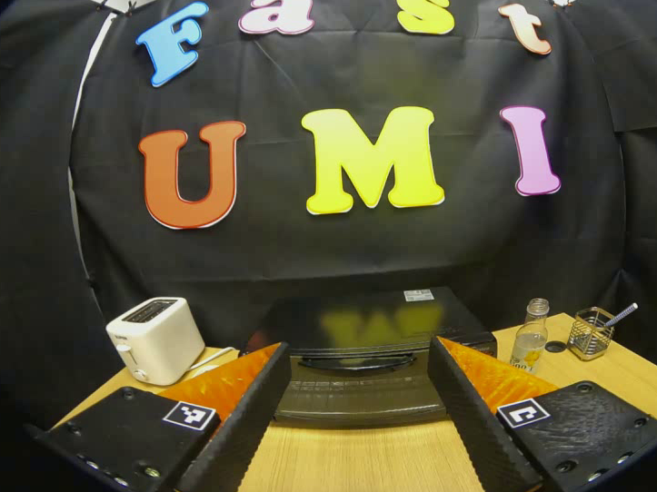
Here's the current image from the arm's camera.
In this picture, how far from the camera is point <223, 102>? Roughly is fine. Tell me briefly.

Looks like 64 cm.

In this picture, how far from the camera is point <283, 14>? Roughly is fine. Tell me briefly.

Looks like 58 cm.

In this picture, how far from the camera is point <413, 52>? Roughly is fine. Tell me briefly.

Looks like 60 cm.

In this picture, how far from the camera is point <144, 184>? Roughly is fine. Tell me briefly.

Looks like 66 cm.

